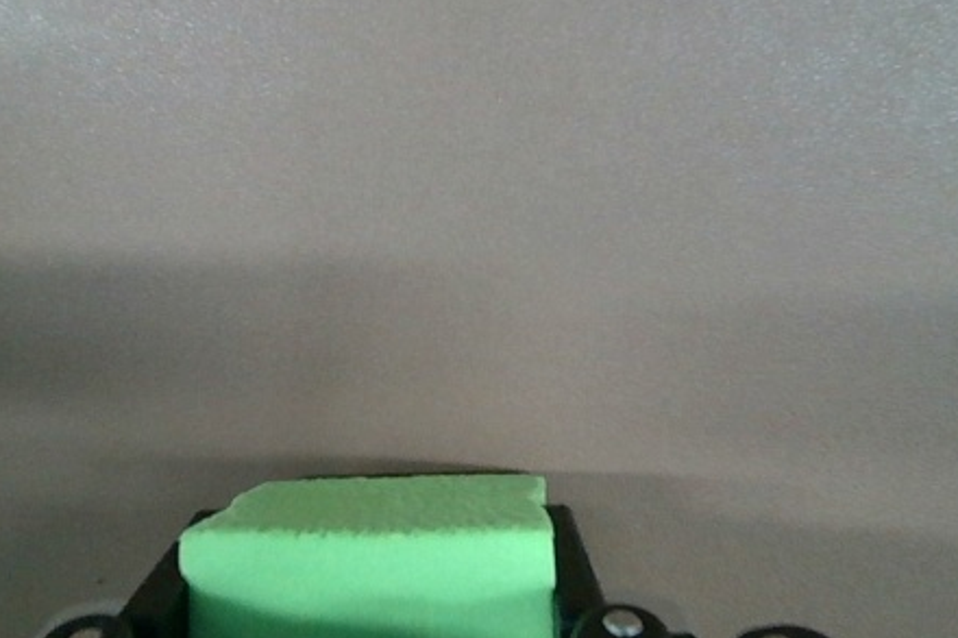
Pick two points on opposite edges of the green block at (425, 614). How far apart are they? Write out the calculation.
Real span ≈ 5.4 cm
Edge pixels: (192, 614), (554, 614)
Apparent span = 554 − 192 = 362 px
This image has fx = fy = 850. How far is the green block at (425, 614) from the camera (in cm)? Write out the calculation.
Distance = focal length × real span / apparent span = 850 × 5.4 / 362 = 12.7 cm
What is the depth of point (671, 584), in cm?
18.6
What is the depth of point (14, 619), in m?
0.201
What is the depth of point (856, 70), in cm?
17.4
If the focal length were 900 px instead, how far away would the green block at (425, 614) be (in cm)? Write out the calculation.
Distance = focal length × real span / apparent span = 900 × 5.4 / 362 = 13.4 cm
